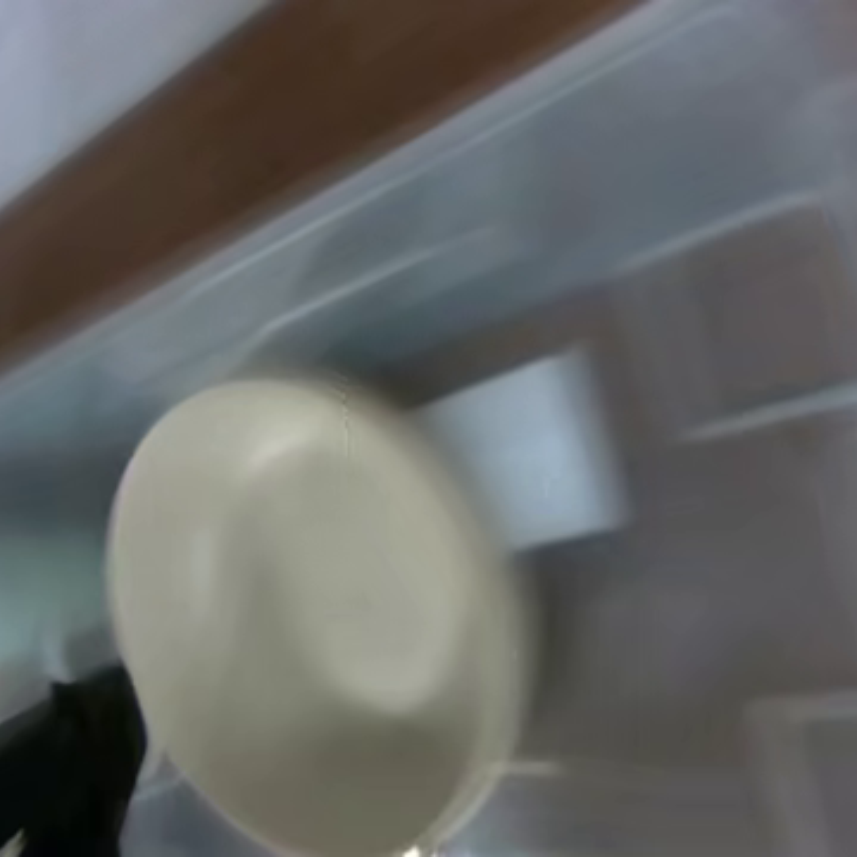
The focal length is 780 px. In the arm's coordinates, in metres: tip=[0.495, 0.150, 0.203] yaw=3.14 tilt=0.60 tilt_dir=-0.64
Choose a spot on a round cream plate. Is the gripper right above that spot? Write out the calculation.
Round cream plate: at (320, 608)
Going straight down, the gripper lands at: (790, 479)
Gap right in the picture ≈ -0.213 m
Gap up in the picture ≈ -0.078 m
Picture right, in the arm's axes = (cos(yaw), sin(yaw)) = (cos(3.14), sin(3.14)) = (-1.000, 0.002)
Picture up, in the arm's axes = (-sin(yaw), cos(yaw)) = (-0.002, -1.000)
Move = gap right · picture right + gap up · picture up = -0.213 · (-1.000, 0.002) + (-0.078) · (-0.002, -1.000) = (0.213, 0.078) m
Target = tip + move = (0.495, 0.150) + (0.213, 0.078) = (0.708, 0.228) m
Distance to move = √(0.213² + 0.078²) = 0.227 m
Lined up (within 0.02 m)? 0.227 ≥ 0.02, so no
